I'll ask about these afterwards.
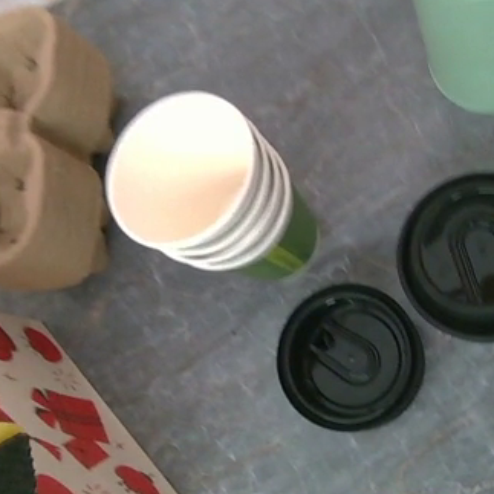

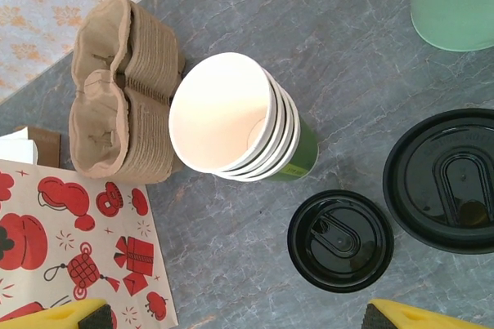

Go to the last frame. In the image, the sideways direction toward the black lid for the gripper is right.
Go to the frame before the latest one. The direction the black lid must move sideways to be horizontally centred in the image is left.
